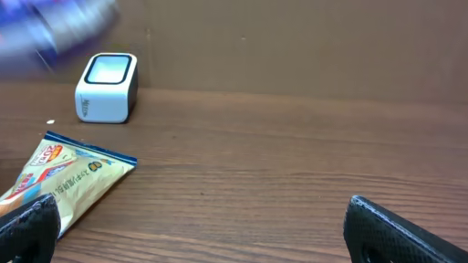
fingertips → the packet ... 229 millimetres
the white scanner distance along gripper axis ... 386 millimetres
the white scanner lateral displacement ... 159 millimetres to the left
